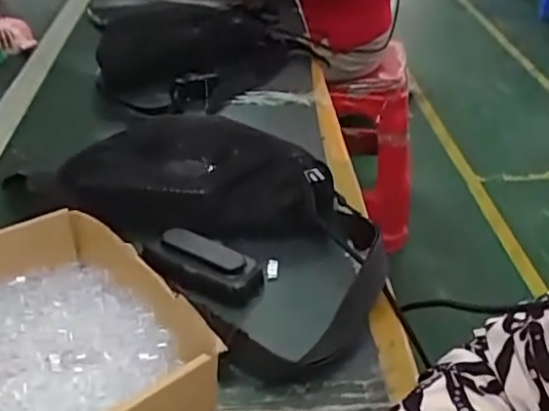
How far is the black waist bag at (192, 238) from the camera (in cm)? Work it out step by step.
Opposite edges: (106, 137), (352, 348)
Actual size ≈ 30.5 cm
Size in the image = √((352 − 106)² + (348 − 137)²) = 324 px
Focal length ≈ 600 px
Distance from the camera = focal length × actual size / size in the image = 600 × 30.5 / 324 = 56.5 cm
